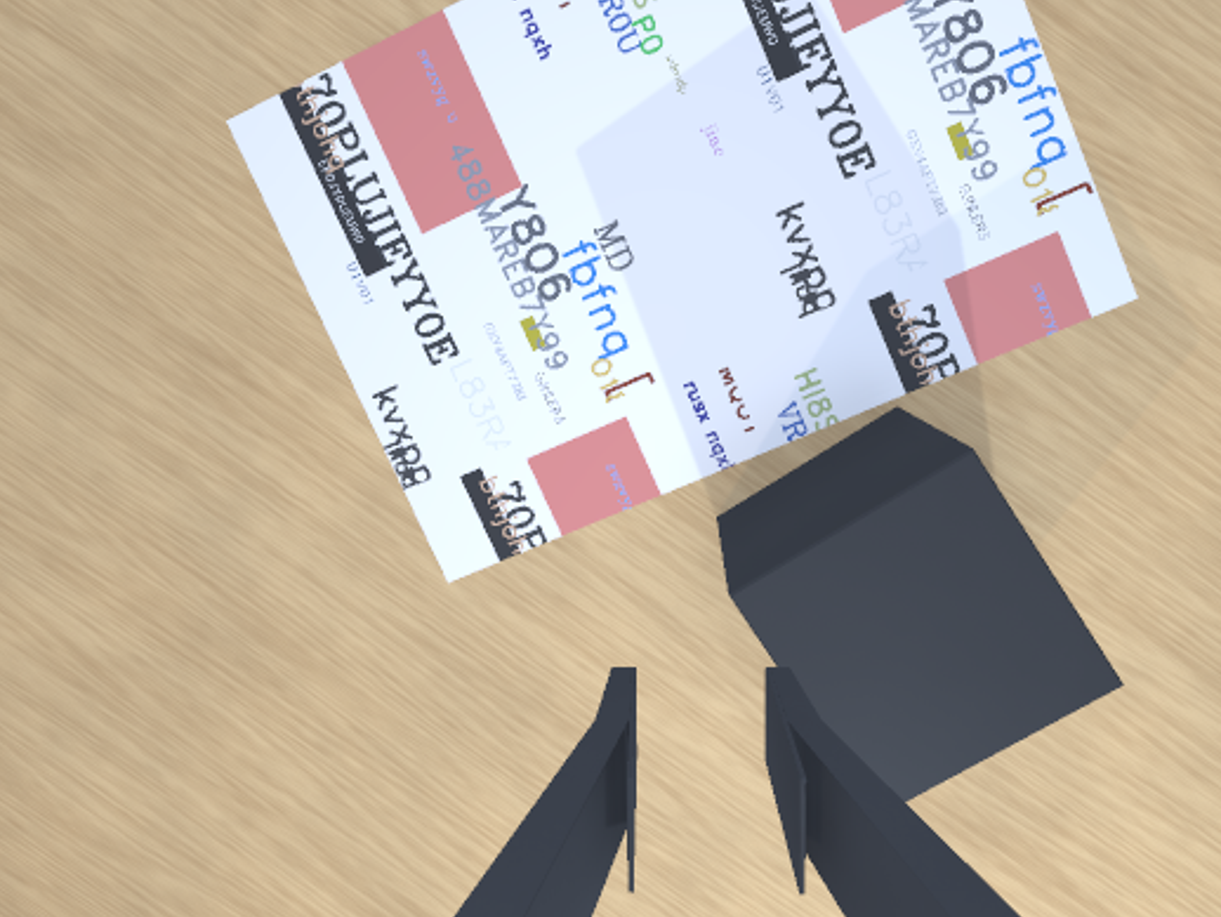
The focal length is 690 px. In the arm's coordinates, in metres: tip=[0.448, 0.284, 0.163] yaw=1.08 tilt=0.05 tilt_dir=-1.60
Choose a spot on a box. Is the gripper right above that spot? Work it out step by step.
Box: at (911, 602)
Spot straight below the gripper: (690, 495)
Error right in the image: about 0.065 m
Error up in the image: about -0.009 m
Image right, in the arm's axes = (cos(yaw), sin(yaw)) = (cos(1.08), sin(1.08)) = (0.471, 0.882)
Image up, in the arm's axes = (-sin(yaw), cos(yaw)) = (-0.882, 0.471)
Move = error right * image right + error up * image up = 0.065 * (0.471, 0.882) + (-0.009) * (-0.882, 0.471) = (0.039, 0.053) m
Goal = tip + move = (0.448, 0.284) + (0.039, 0.053) = (0.487, 0.337) m
Distance to move = sqrt(0.039^2 + 0.053^2) = 0.066 m
Lined up (within 0.02 m)? 0.066 >= 0.02, so no
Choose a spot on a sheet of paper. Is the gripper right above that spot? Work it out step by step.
Sheet of paper: at (691, 185)
Spot straight below the gripper: (690, 495)
Error right in the image: about 0.001 m
Error up in the image: about 0.124 m
Image right, in the arm's axes = (cos(yaw), sin(yaw)) = (cos(1.08), sin(1.08)) = (0.471, 0.882)
Image up, in the arm's axes = (-sin(yaw), cos(yaw)) = (-0.882, 0.471)
Move = error right * image right + error up * image up = 0.001 * (0.471, 0.882) + 0.124 * (-0.882, 0.471) = (-0.109, 0.059) m
Goal = tip + move = (0.448, 0.284) + (-0.109, 0.059) = (0.339, 0.343) m
Distance to move = sqrt((-0.109)^2 + 0.059^2) = 0.124 m
Lined up (within 0.02 m)? 0.124 >= 0.02, so no
